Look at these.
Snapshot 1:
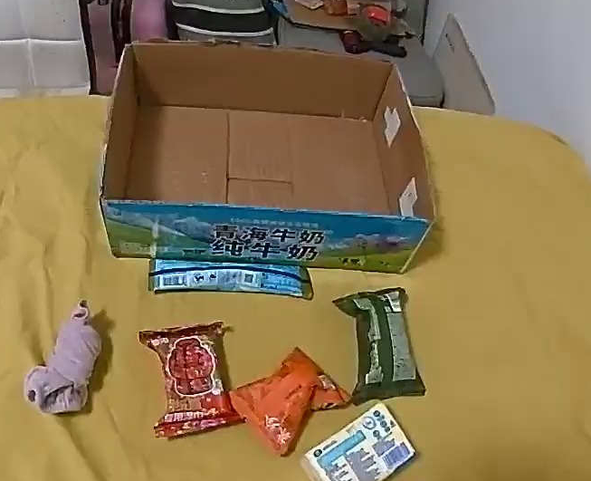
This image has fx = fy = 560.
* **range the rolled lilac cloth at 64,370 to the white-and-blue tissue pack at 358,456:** 28 cm
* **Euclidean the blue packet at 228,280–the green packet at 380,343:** 17 cm
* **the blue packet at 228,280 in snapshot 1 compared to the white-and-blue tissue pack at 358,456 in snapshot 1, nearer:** the white-and-blue tissue pack
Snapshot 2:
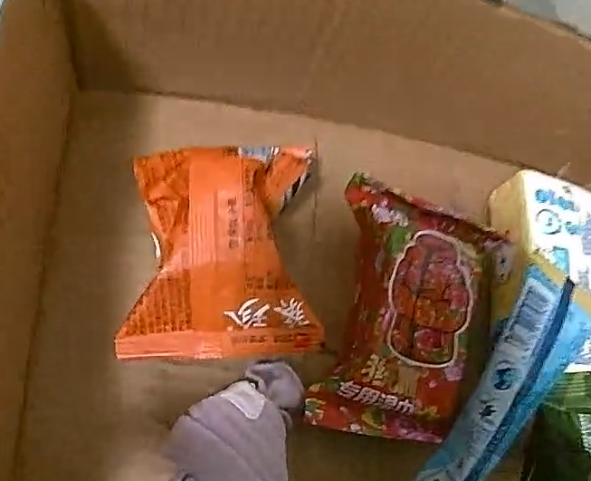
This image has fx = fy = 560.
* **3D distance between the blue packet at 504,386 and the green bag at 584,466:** 6 cm
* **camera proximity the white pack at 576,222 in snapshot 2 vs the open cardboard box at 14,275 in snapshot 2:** the open cardboard box
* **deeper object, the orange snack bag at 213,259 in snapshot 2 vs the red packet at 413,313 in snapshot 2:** the red packet
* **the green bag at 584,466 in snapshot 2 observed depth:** 21 cm
